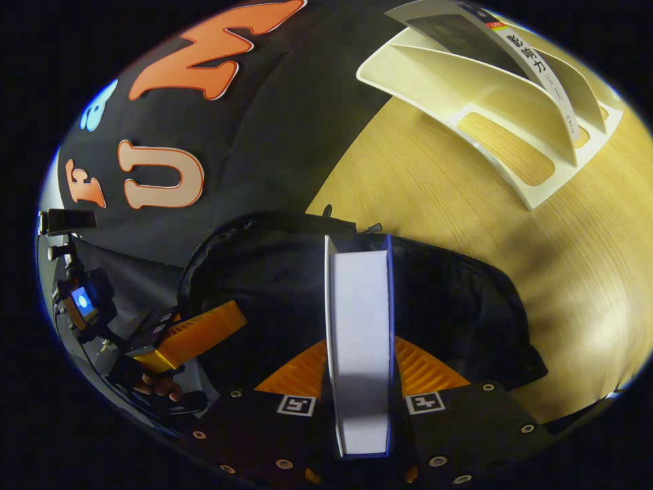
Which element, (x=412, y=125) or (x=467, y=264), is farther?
(x=412, y=125)

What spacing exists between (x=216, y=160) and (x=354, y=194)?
0.39 m

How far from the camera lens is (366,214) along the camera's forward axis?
450 mm

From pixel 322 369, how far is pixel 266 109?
1.785ft

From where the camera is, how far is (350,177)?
0.54 metres

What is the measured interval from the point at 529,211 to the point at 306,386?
0.862ft

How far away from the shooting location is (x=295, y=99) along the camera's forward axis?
39.2 cm

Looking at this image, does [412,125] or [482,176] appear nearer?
[482,176]

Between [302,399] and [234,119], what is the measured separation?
56.3 cm

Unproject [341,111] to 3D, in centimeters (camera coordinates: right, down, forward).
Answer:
(2.5, -38.4, 45.6)

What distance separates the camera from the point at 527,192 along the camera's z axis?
0.502ft

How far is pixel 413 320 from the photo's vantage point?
0.24 metres

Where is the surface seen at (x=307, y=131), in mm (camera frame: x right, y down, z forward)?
(-58, -331, 495)

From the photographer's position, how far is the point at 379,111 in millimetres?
478

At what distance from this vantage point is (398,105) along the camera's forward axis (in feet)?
1.33

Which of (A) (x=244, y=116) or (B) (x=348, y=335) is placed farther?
(A) (x=244, y=116)

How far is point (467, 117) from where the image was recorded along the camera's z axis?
0.736 ft

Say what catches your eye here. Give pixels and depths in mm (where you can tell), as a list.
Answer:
- bookshelf (516, 129): 154 mm
- schoolbag (258, 286)
